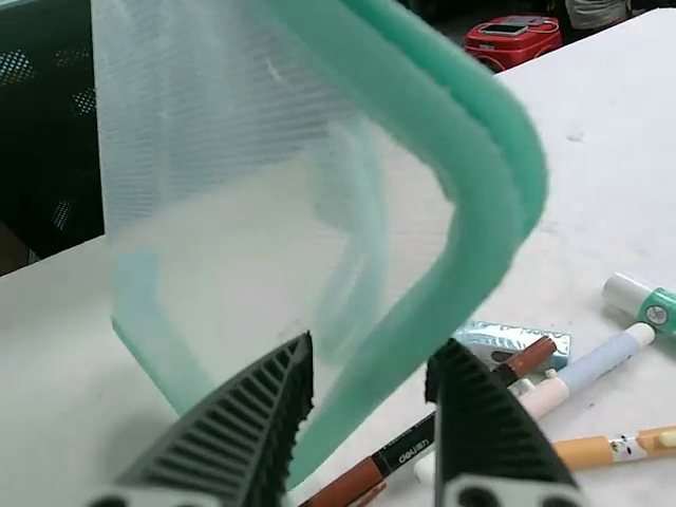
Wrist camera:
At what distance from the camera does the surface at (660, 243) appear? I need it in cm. around 28.6 cm
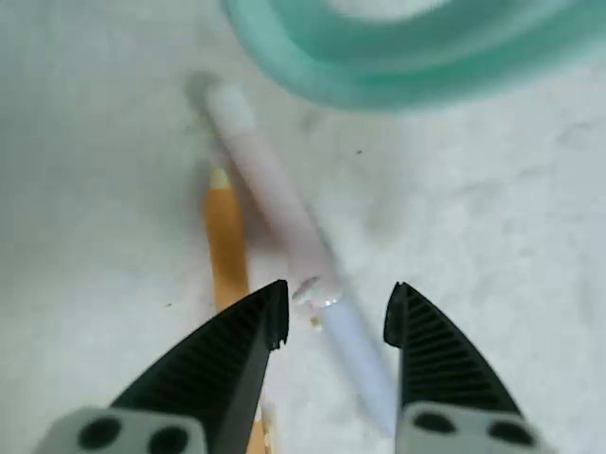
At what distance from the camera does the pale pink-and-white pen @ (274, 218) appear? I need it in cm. around 13.3 cm
